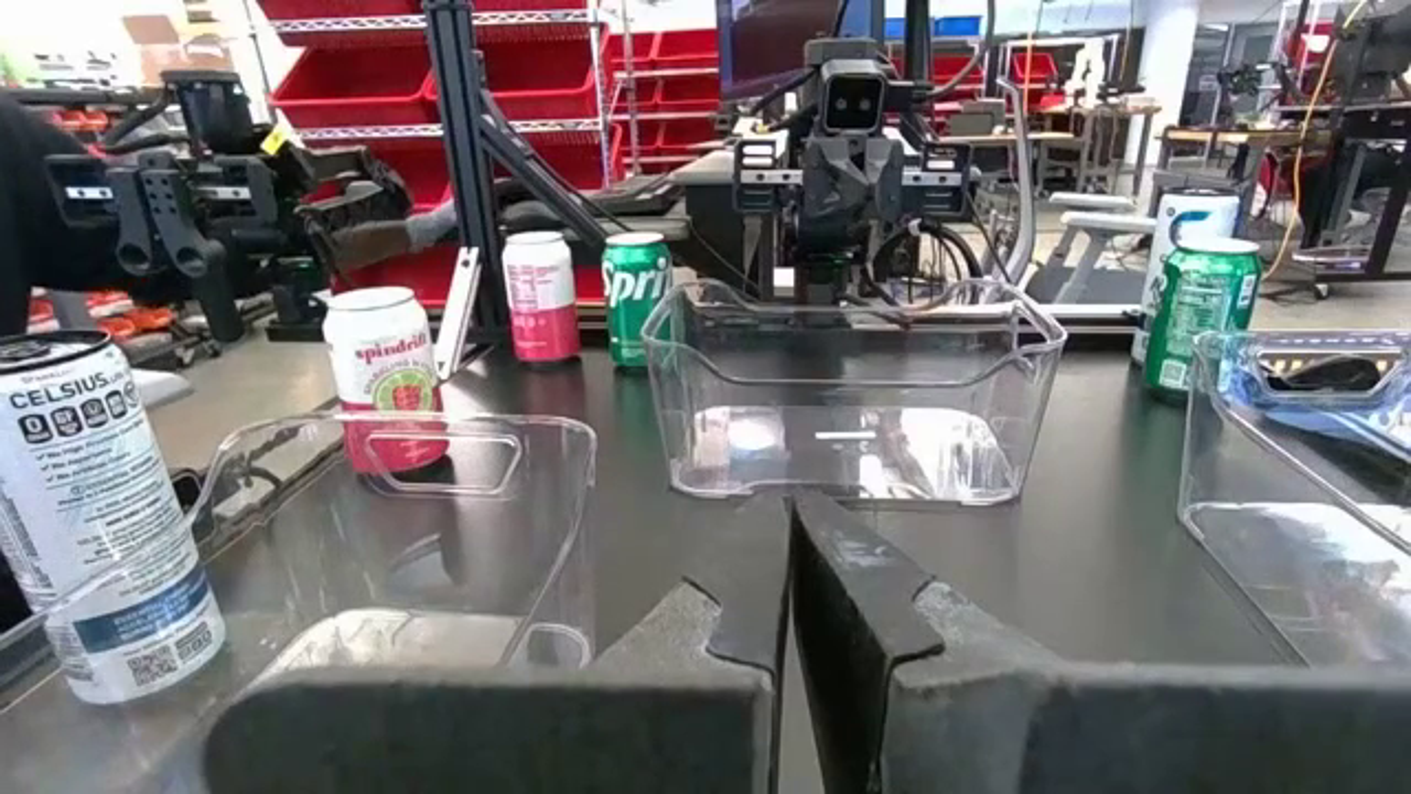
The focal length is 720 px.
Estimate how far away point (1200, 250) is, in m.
0.546
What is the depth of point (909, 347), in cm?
41.5
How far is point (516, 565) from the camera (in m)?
0.377
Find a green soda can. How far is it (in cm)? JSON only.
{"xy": [1213, 265], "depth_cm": 53.8}
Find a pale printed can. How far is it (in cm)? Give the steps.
Position in the image: (95, 528)
Edges: (19, 338), (152, 691)
Size in the image = sqrt((152 - 19)^2 + (691 - 338)^2) = 377 px
Physical size: about 15.7 cm
Distance = focal length * physical size / size in the image = 720 * 15.7 / 377 = 30.0 cm
